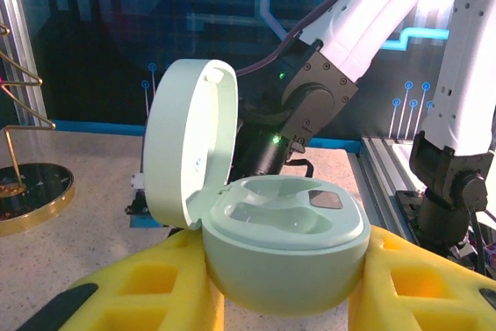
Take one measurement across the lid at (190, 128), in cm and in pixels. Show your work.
Physical size ≈ 3.7 cm
Endpoints: (177, 225), (201, 59)
Size in the image = sqrt((201 - 177)^2 + (225 - 59)^2) = 168 px
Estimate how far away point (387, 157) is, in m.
0.678
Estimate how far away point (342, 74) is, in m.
0.303
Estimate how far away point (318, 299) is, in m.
0.067
